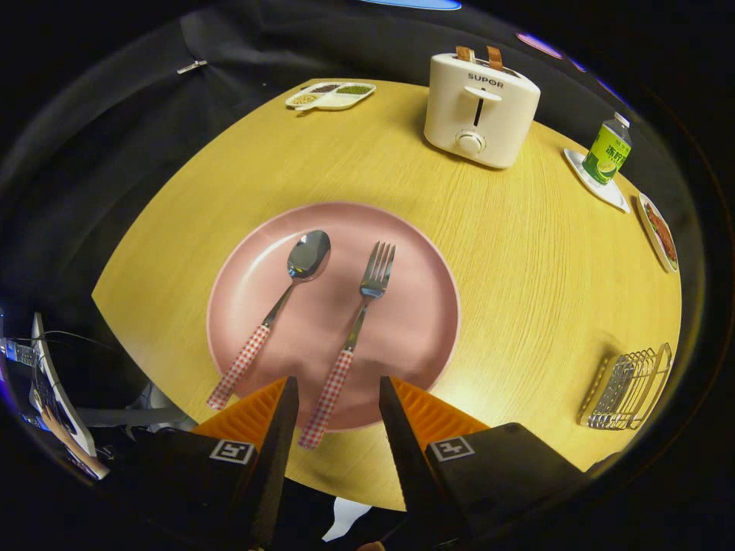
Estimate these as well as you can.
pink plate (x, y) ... column 410, row 337
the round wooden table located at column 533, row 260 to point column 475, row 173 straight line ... 0.141 meters
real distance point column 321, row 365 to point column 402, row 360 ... 0.064 meters
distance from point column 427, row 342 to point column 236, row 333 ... 0.159 meters
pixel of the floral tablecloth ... can't see any floral tablecloth
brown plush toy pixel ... no brown plush toy visible
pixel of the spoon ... column 276, row 310
